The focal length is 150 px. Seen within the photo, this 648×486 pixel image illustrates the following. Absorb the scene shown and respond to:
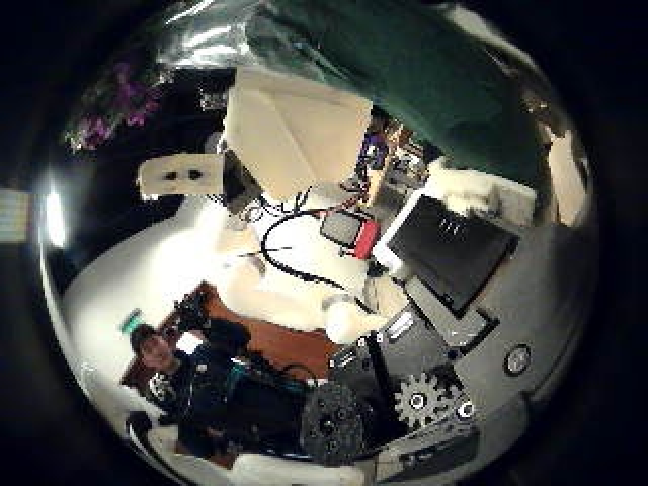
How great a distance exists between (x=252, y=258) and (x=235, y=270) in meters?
0.052

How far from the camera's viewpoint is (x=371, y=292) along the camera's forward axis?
201.1cm

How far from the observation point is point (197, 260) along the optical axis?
146.1cm

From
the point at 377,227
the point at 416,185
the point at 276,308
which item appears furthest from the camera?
the point at 377,227

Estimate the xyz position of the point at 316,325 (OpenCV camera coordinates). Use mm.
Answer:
(-10, 238, 391)

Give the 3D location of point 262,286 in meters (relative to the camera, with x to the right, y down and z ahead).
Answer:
(-0.148, 0.120, 0.366)

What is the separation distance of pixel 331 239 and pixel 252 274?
1.689 meters

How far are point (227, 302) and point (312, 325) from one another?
23.4 cm

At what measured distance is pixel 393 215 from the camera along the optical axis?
90.14 inches

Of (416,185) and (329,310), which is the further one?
(416,185)

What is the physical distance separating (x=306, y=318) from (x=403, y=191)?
2.389m

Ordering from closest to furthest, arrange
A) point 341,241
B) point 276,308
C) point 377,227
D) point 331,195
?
point 276,308 < point 377,227 < point 341,241 < point 331,195

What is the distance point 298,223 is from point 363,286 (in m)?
1.311

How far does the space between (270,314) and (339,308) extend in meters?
0.183

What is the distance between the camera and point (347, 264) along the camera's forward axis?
7.189 feet

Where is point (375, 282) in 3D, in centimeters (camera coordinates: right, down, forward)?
(76.5, 59.8, 200.9)

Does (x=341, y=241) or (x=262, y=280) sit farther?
(x=341, y=241)

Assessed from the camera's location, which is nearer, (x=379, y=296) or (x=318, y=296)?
(x=318, y=296)

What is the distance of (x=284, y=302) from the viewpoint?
37.5 centimetres

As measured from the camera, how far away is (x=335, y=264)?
2126mm

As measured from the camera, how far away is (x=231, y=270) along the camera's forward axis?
35.4 centimetres

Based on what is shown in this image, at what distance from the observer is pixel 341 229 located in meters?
1.979

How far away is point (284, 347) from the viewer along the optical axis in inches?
54.19
